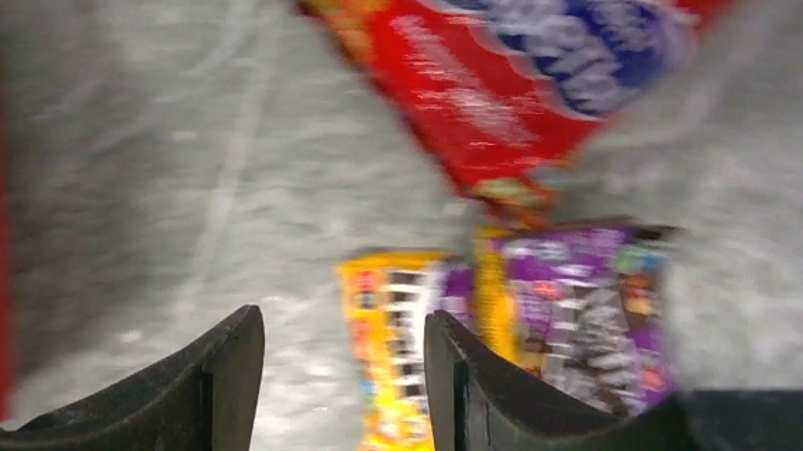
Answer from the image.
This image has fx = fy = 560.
If the column index for the yellow packet located at x=390, y=355 were accidentally copied from the purple packet located at x=581, y=313, would it be too small or too large, with columns numbered left to right?

too large

Taking horizontal pixel position as a number rising toward the right, does the yellow packet located at x=390, y=355 score lower than the purple packet located at x=581, y=313?

yes

After a quarter turn to the left, which edge would the chip bag located at x=538, y=44 be closer to, the bottom or top?

top

After mirroring the image left-to-right, is the chip bag located at x=538, y=44 on the left or right side?

left

